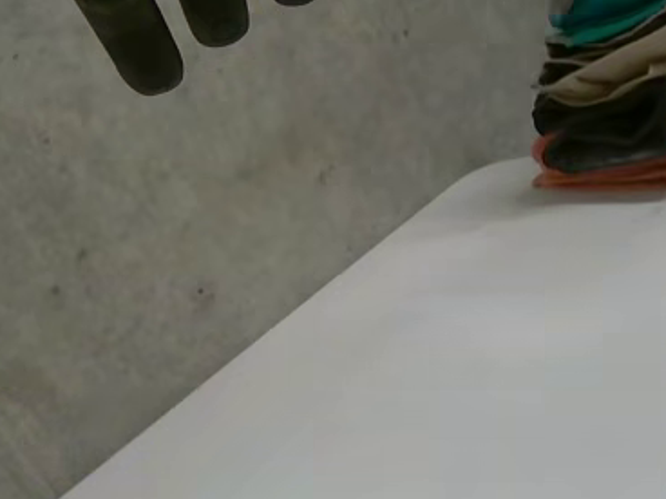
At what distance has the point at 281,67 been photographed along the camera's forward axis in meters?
0.82

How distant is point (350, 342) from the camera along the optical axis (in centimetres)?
62.3

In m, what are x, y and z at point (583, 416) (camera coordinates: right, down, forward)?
(0.134, 0.090, 0.365)

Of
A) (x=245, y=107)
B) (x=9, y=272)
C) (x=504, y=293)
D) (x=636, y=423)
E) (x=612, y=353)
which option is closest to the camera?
(x=636, y=423)

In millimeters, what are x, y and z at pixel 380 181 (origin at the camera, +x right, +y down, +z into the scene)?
(62, -85, 894)

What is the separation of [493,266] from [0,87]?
0.45 meters

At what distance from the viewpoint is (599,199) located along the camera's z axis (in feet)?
2.07

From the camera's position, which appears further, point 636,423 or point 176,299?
point 176,299

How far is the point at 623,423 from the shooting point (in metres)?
0.34

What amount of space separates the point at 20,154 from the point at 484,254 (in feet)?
1.37

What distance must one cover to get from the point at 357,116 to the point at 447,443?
1.793 feet

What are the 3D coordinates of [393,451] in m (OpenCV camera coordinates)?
(0.037, 0.123, 0.429)

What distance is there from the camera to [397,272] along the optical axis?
73.7 centimetres

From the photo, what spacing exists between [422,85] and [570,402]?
646 millimetres

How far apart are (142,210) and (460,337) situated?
0.35 meters

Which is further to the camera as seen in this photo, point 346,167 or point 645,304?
point 346,167

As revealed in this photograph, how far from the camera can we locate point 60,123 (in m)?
0.67

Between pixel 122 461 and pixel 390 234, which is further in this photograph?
pixel 390 234

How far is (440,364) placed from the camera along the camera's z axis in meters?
0.50

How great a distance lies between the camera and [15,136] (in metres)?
0.65

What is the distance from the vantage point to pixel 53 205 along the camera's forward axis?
2.184 feet

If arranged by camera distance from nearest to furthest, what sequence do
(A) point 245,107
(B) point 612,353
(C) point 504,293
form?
(B) point 612,353, (C) point 504,293, (A) point 245,107

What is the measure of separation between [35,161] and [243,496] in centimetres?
36.3
